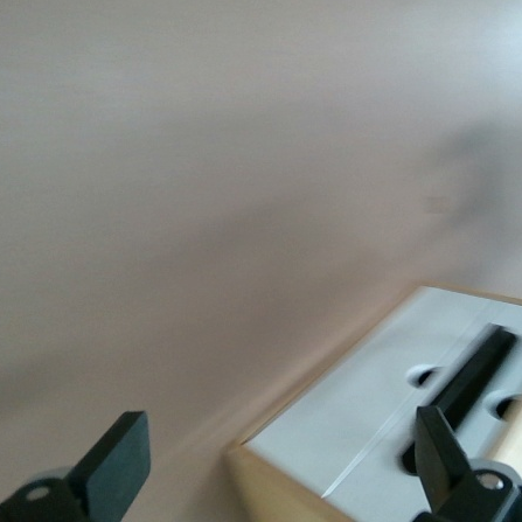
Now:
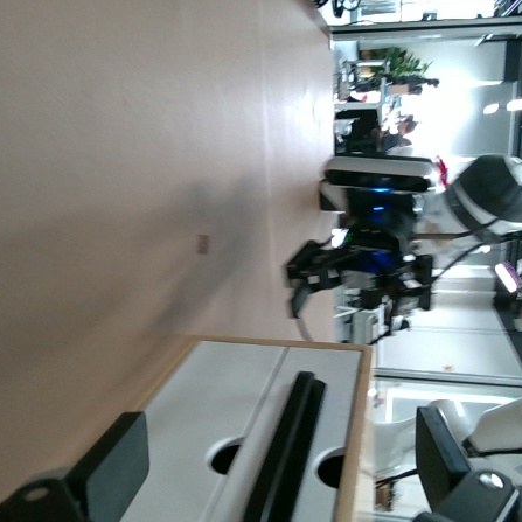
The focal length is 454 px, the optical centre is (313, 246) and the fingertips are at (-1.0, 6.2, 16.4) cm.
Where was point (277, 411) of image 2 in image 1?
[469, 352]
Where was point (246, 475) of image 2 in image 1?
[431, 394]
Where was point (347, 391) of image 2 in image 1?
out of view
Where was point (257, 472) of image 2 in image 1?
[437, 394]
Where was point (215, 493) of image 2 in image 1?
[407, 399]
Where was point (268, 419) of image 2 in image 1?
[460, 357]
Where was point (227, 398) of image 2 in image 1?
[434, 334]
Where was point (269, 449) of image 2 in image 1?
[452, 379]
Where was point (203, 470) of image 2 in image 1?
[403, 382]
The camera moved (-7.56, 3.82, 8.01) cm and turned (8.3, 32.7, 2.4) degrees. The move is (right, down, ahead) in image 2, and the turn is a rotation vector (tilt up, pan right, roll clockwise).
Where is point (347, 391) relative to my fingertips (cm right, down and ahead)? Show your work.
In image 1: out of view, so can't triangulate
Estimated depth: about 41.0 cm
Right of the camera = (x - centre x) * depth / focal length = (347 - 313) * 41.0 / 454 = 3.1 cm
Down from the camera = (y - centre y) * depth / focal length = (391 - 246) * 41.0 / 454 = 13.1 cm
From the fingertips = (right, down, depth) - fingertips = (3.1, 13.1, 41.0) - (-1.0, 6.2, 16.4) = (4.1, 6.9, 24.6) cm
Between the fingers? no
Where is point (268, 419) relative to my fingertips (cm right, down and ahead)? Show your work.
In image 1: (460, 357)
Lens distortion: small
Without the rotation = (460, 357) rotated by (-8.3, -32.7, -2.4) degrees = (200, 427)
Shift in x = 200 - 268 = -68 px
Pixels from centre = 200 - 313 = -113 px
Depth = (focal length * move right - pixels from centre * move ahead) / shift = (454 * (-7.56) - (-113) * 8.01) / (-68) = (-3432.24 - (-905.13)) / (-68) = -2527.11 / (-68) = 37.2 cm
Right of the camera = (x - centre x) * depth / focal length = (268 - 313) * 37.2 / 454 = -3.7 cm
Down from the camera = (y - centre y) * depth / focal length = (419 - 246) * 37.2 / 454 = 14.2 cm
From the fingertips = (right, down, depth) - fingertips = (-3.7, 14.2, 37.2) - (-1.0, 6.2, 16.4) = (-2.7, 8.0, 20.8) cm
Between the fingers? no
